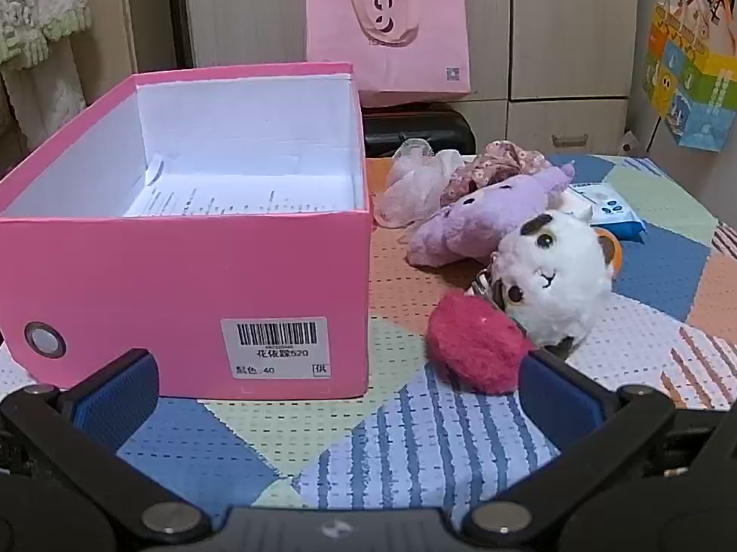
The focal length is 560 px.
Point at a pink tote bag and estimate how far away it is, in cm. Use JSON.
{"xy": [387, 30], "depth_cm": 102.9}
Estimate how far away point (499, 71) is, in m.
1.20
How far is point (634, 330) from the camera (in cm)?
31.1
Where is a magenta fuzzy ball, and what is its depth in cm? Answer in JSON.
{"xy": [478, 346], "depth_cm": 26.3}
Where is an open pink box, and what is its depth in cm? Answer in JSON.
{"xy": [176, 256], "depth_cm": 23.7}
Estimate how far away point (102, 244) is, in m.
0.23
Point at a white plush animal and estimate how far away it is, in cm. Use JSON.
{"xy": [553, 279], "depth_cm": 27.2}
